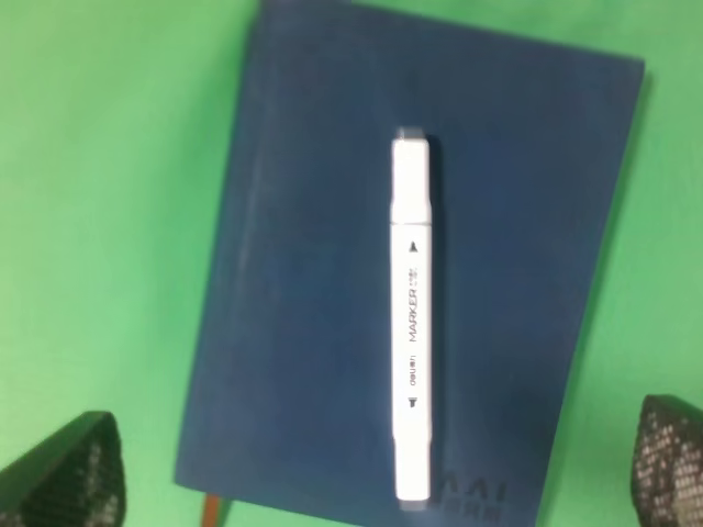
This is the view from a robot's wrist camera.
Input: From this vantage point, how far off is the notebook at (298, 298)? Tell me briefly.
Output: About 11.4 in.
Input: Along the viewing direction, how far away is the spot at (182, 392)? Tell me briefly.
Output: Roughly 12.3 in from the viewpoint.
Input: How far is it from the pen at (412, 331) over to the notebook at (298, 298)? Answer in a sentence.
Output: They're about 2.1 in apart.
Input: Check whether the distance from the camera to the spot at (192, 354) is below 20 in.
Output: yep
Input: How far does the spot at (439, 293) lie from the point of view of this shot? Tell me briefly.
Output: 11.3 in from the camera.
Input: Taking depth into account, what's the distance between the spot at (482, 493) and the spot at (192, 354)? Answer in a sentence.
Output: It comes to 5.7 in.
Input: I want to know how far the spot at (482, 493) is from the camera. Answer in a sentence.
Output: The spot at (482, 493) sits about 11.5 in away.
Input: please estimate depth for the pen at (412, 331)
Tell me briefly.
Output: Somewhere near 10.8 in.
